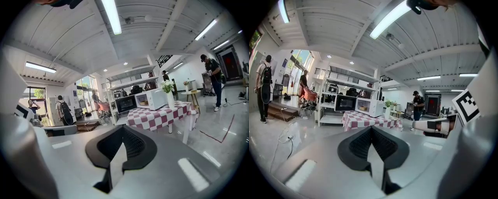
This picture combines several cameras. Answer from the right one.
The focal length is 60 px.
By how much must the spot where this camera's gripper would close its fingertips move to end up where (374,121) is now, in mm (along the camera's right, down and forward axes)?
(12, 221, 569)

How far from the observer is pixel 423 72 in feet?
8.07

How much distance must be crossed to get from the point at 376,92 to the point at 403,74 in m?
2.21

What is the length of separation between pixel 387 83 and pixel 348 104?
486.7cm

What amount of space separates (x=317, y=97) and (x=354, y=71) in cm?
200.5

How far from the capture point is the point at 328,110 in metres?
1.97

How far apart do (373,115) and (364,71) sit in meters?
4.41

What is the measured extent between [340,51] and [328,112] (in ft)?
8.25

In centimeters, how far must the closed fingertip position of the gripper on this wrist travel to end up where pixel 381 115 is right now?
92.2

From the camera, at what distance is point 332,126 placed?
5.144ft

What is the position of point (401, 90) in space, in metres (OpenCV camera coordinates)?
(2.627, -0.723, 4.995)

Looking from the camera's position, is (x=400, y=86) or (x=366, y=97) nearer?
(x=366, y=97)

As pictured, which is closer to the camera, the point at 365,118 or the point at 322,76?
the point at 365,118

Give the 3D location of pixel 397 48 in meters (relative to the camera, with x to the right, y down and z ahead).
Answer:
(0.876, -1.766, 1.588)

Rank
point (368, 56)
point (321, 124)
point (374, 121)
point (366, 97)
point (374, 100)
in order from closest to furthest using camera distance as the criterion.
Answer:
point (374, 121) < point (374, 100) < point (321, 124) < point (368, 56) < point (366, 97)

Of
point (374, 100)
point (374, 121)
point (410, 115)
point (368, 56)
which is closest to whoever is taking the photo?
point (374, 121)

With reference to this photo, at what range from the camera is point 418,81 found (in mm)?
3555

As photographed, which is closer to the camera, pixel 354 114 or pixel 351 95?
pixel 354 114

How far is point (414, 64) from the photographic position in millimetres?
2163

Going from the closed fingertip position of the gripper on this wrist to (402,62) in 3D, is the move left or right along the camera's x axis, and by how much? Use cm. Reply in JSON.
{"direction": "right", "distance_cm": 128.4}

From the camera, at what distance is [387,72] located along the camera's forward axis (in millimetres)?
3289

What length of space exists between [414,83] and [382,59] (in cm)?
342.5

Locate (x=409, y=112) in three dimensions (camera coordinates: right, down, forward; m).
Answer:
(3.075, 1.108, 4.284)

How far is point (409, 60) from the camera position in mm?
1863

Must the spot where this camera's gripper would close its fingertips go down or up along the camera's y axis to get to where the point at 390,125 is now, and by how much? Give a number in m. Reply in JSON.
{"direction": "down", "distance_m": 0.350}

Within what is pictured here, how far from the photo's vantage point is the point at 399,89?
5117 mm

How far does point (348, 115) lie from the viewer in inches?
29.92
